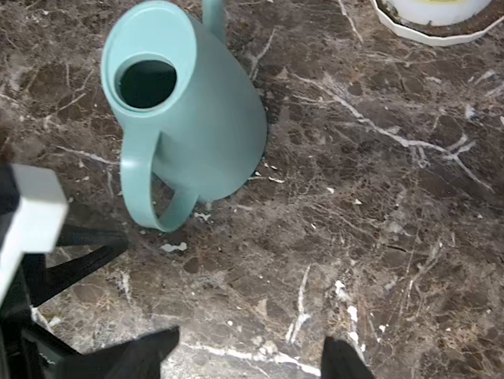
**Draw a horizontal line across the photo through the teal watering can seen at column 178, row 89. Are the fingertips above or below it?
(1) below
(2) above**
(1) below

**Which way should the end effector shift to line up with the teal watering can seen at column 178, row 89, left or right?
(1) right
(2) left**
(2) left

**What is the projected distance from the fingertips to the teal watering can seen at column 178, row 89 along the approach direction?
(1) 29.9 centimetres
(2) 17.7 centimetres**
(2) 17.7 centimetres

